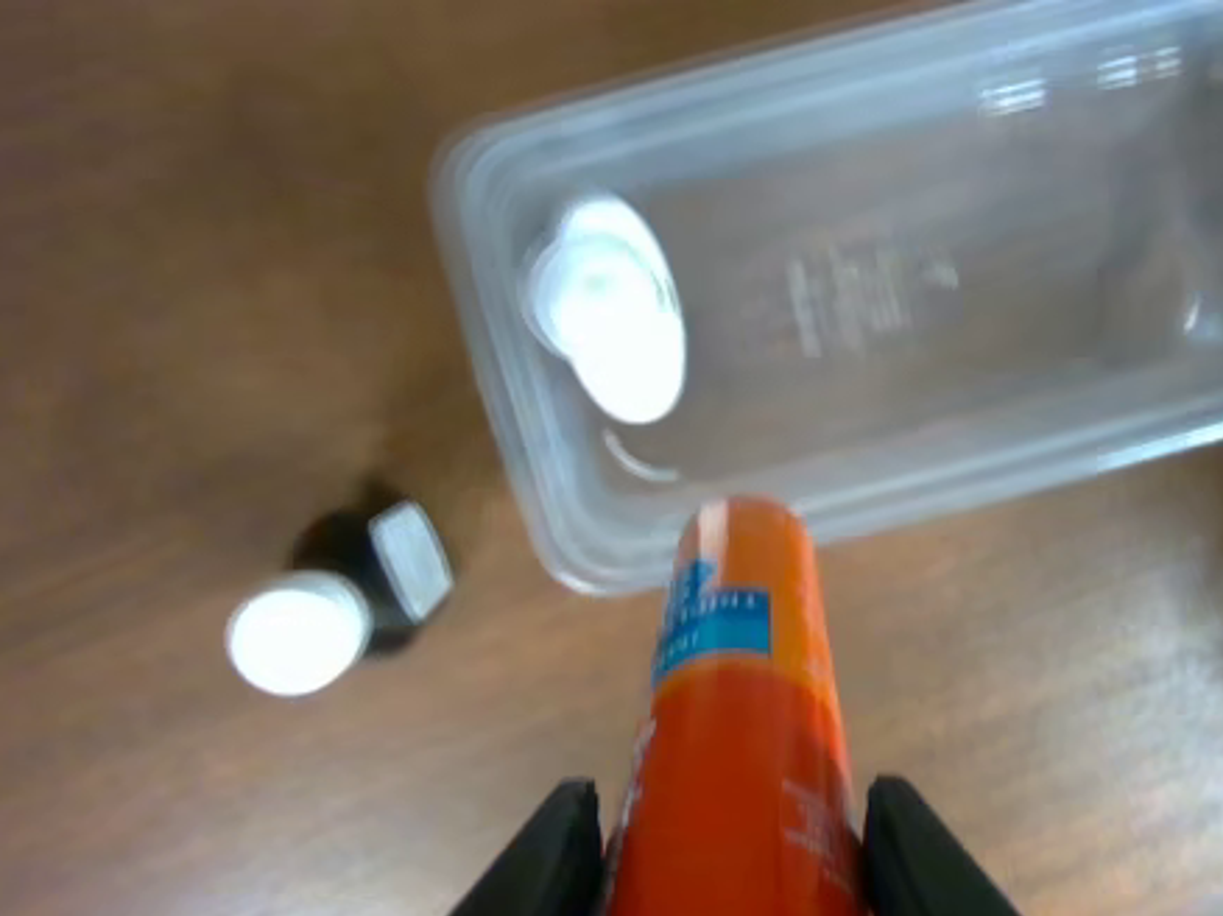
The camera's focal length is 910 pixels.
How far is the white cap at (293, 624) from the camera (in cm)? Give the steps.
Physical span ≈ 3.0 cm
Opposite edges: (268, 588), (332, 679)
Span in the image = √((332 - 268)² + (679 - 588)²) = 111 px
Distance from the camera = focal length × physical span / span in the image = 910 × 3.0 / 111 = 24.6 cm
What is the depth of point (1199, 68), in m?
0.344
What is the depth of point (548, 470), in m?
0.262
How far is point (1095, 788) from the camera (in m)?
0.393
